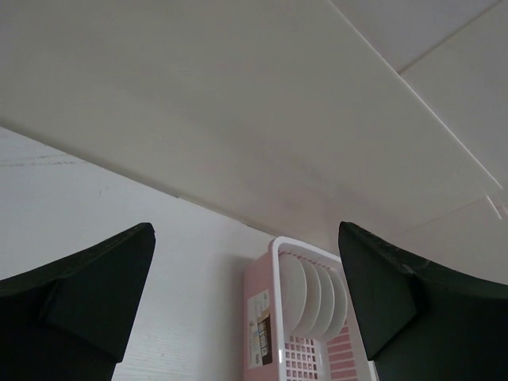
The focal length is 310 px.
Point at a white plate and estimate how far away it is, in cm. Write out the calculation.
Position in the image: (313, 302)
Opposite edges: (305, 334), (312, 265)
Size in the image = sqrt((312 - 305)^2 + (334 - 265)^2) = 69 px
Physical size: about 14.8 cm
Depth = focal length * physical size / size in the image = 310 * 14.8 / 69 = 66.5 cm
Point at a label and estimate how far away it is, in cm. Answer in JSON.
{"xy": [258, 305], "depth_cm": 69.7}
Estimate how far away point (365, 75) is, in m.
0.53
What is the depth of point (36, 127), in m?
0.60
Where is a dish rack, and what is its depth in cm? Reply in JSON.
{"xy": [272, 357], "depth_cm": 59.9}
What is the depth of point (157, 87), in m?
0.54
